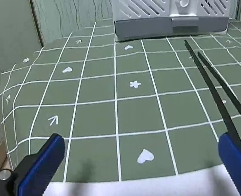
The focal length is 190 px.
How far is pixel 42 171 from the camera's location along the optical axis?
0.087 meters

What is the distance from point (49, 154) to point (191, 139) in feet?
0.423

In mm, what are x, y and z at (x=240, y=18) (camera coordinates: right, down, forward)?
(467, -309, 568)

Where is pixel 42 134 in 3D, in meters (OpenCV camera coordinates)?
(-0.085, 0.040, 0.188)

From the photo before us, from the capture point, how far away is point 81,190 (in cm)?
14.1

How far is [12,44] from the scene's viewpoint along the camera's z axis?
67.2cm

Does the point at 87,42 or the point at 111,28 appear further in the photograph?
the point at 111,28

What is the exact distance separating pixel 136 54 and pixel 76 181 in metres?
0.210

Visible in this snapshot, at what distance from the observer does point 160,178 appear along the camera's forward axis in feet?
0.469

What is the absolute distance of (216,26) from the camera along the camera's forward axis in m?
0.319

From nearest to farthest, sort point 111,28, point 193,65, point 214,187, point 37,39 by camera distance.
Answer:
1. point 214,187
2. point 193,65
3. point 111,28
4. point 37,39

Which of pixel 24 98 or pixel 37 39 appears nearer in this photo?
pixel 24 98

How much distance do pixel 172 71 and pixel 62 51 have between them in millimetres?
201

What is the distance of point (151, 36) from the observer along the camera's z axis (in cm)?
32.4

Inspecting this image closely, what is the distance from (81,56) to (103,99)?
120 millimetres

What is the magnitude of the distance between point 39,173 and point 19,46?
80.0 centimetres

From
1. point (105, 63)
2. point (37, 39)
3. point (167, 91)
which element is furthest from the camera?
point (37, 39)

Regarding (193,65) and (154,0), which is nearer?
(193,65)

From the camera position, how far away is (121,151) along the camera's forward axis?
0.551 ft

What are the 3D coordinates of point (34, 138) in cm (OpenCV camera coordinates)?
(-9.5, 4.4, 18.5)

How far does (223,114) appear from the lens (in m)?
0.181

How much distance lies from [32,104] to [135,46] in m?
0.190

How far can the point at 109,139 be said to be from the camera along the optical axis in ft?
0.588
